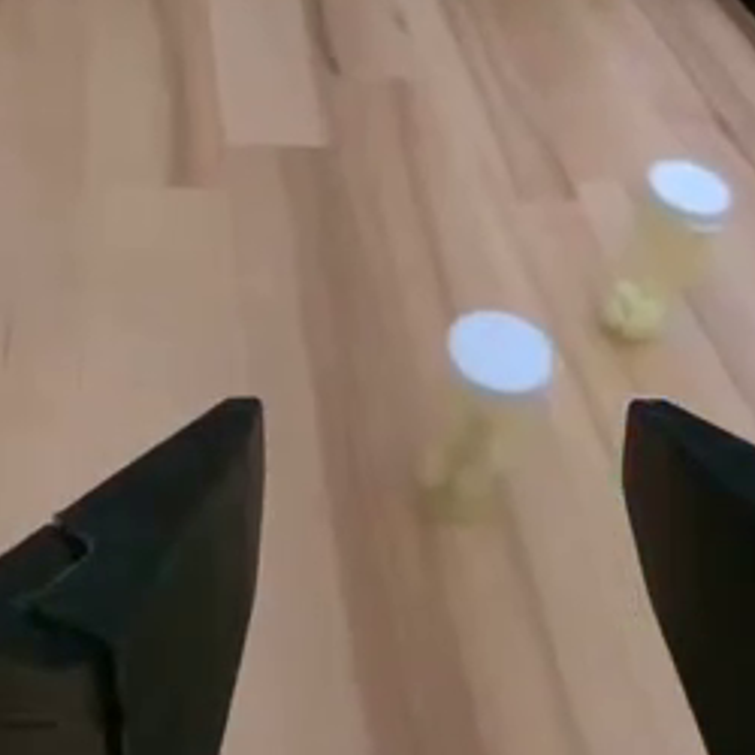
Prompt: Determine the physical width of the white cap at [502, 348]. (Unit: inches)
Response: 1 inch

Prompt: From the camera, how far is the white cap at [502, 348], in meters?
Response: 0.24 meters

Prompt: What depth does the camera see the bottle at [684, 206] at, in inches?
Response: 12 inches

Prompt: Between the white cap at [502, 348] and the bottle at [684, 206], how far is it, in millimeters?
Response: 92 millimeters

